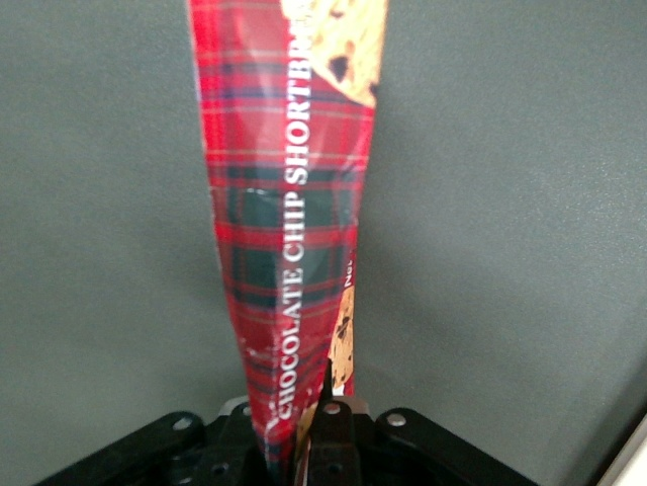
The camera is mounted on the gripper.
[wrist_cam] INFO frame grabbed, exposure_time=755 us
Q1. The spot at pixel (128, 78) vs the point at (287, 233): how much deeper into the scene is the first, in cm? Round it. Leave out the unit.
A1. 9

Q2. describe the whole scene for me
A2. A red tartan package labelled chocolate chip shortbread, with cookie pictures on it, stands upright in the middle of the view. Its lower end is between the black gripper fingers at the bottom of the frame. Behind it is a plain grey surface, with a pale edge in the lower right corner.

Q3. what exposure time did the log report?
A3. 755 us

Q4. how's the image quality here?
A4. a bit soft and grainy, dull lighting

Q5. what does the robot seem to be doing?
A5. It looks like it's gripping a packet of shortbread to pick it up or move it.

